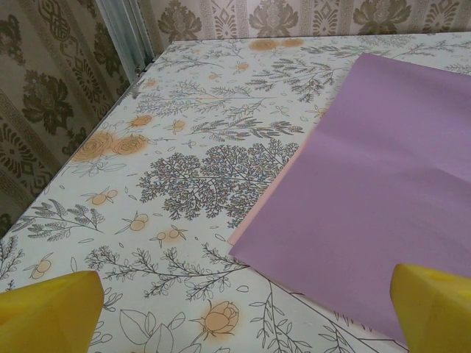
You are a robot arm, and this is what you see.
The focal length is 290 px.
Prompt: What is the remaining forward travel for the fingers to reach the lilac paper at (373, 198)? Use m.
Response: 0.106

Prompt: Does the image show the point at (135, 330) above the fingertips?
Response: no

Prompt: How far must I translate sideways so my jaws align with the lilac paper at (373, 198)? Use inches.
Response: right: 3.7

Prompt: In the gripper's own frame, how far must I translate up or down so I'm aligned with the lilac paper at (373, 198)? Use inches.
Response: down: 1.2

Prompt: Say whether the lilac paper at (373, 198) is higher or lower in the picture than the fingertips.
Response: higher

